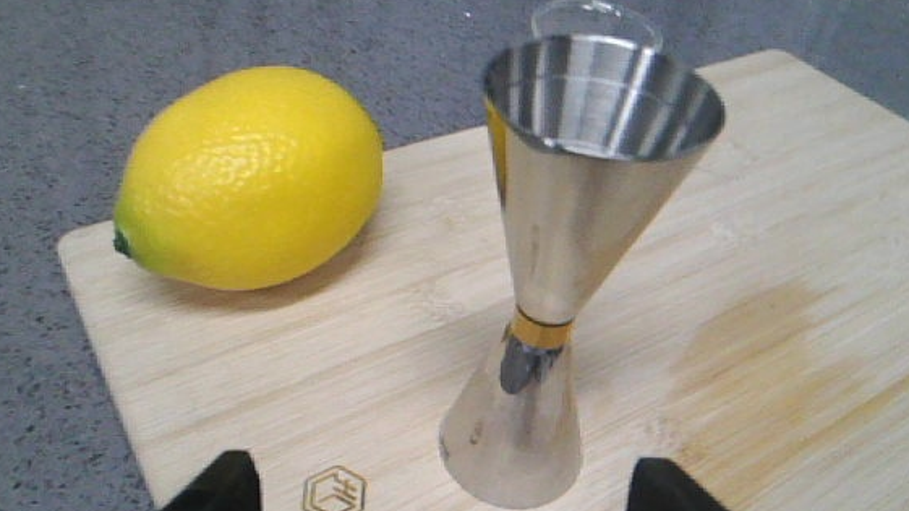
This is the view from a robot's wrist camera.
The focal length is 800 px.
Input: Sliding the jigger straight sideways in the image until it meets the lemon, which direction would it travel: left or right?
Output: Left.
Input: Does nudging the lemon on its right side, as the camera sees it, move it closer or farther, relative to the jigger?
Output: Farther.
